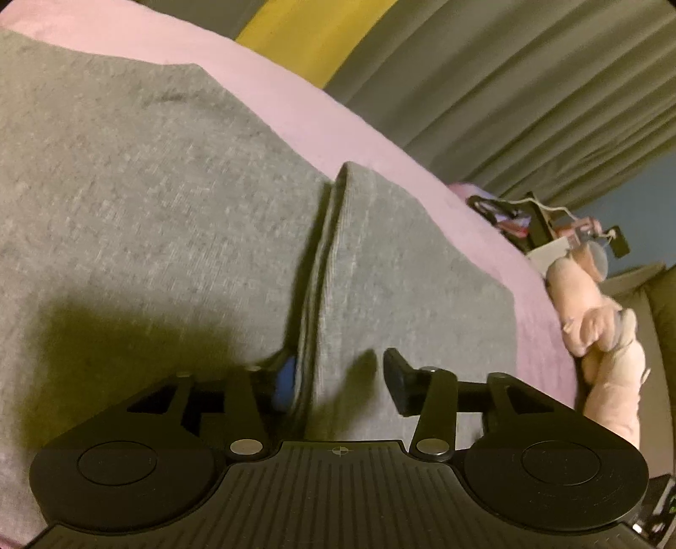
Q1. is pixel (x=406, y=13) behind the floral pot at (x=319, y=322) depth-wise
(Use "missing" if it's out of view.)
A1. missing

Q2. Verify: the pink blanket at (x=320, y=126) has smaller depth from the camera than pixel (x=264, y=295). (Use "missing" if it's out of view.)
A2. No.

Q3. In this image, which is closer: pixel (x=296, y=56) or pixel (x=521, y=237)?
A3. pixel (x=296, y=56)

Q4. From pixel (x=342, y=210), how far is pixel (x=127, y=101), in cm? Digits only.
A4. 14.3

